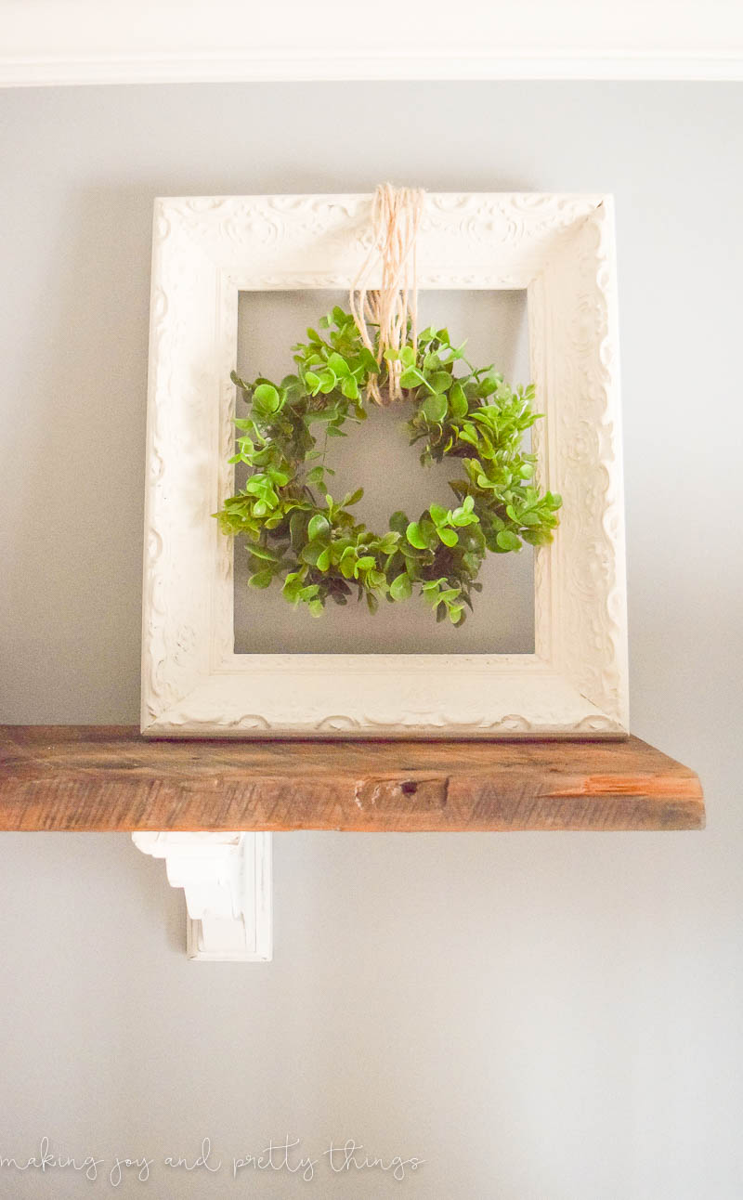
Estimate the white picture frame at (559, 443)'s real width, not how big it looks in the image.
36.4 centimeters
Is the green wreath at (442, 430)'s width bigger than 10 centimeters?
yes
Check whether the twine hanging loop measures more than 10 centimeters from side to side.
no
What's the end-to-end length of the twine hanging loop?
16.4 centimeters
